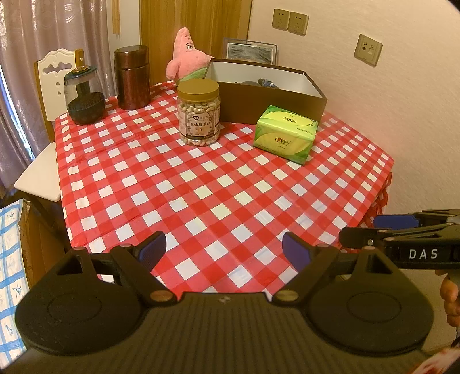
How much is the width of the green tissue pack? I'd say 13.2 centimetres.
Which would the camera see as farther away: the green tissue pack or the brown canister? I'd go with the brown canister.
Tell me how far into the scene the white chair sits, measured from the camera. Maybe 75.7 centimetres.
